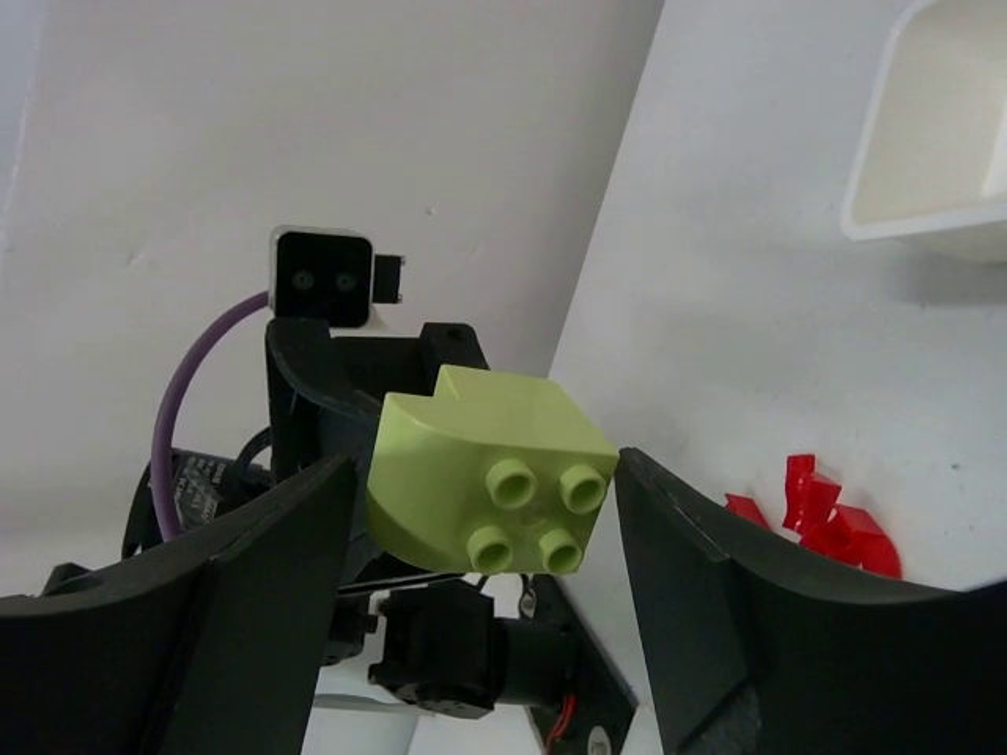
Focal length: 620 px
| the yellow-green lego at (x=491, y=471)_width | 4.7 cm |
